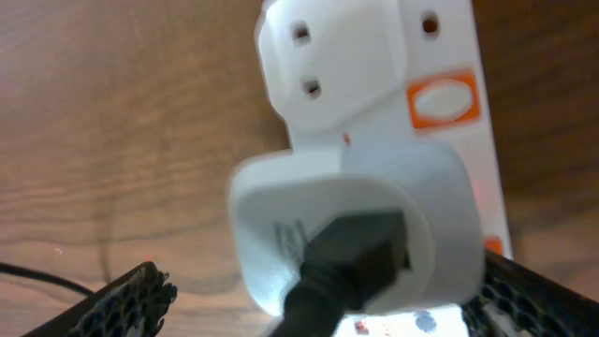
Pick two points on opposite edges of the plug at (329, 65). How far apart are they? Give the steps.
Actual span: about 4.7 cm
Endpoints: (261, 65), (405, 65)
Span in the image = 405 - 261 = 144 px
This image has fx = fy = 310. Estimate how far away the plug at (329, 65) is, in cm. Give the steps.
Depth = focal length * actual span / span in the image = 310 * 4.7 / 144 = 10.1 cm
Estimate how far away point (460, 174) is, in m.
0.069
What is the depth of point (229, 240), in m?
0.160
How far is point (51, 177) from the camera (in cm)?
20.7
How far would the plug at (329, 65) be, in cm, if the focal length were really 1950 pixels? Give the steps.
Depth = focal length * actual span / span in the image = 1950 * 4.7 / 144 = 63.6 cm
